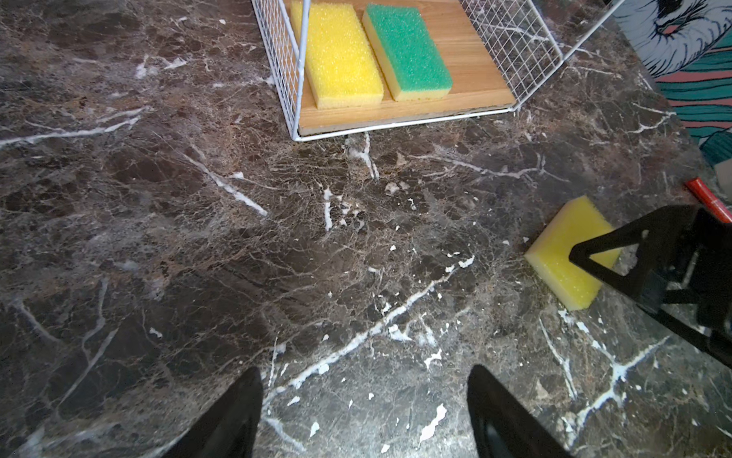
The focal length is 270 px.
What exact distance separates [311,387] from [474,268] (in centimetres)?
18.2

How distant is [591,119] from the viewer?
42.1 cm

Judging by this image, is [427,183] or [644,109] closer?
[427,183]

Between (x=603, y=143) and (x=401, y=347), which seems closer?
(x=401, y=347)

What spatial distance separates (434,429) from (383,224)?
16.3cm

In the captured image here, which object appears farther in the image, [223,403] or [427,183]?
[427,183]

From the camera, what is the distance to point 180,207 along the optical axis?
0.713 feet

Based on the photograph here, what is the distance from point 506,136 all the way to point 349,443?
35.8 cm

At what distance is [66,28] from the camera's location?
0.776 feet

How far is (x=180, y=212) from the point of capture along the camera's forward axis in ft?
0.71

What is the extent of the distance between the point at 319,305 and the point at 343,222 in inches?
2.85

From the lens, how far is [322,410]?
0.20m

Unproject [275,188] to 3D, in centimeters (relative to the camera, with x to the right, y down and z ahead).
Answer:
(-8.1, -3.4, 24.5)

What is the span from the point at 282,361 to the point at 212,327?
55 mm

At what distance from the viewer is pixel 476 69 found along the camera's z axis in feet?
1.19

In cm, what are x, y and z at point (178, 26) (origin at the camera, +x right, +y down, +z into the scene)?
(-18.9, -19.0, 27.0)

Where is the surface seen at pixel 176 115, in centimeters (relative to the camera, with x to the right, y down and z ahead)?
(-16.9, -9.4, 24.0)

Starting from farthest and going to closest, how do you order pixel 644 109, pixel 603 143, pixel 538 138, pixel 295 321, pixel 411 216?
1. pixel 644 109
2. pixel 603 143
3. pixel 538 138
4. pixel 411 216
5. pixel 295 321

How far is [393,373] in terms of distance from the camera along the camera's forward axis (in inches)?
8.82

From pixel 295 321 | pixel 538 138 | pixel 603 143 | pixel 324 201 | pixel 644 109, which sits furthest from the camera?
pixel 644 109

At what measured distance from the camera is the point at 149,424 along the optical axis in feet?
0.57

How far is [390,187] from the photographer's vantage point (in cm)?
28.1

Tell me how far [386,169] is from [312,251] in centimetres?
11.4
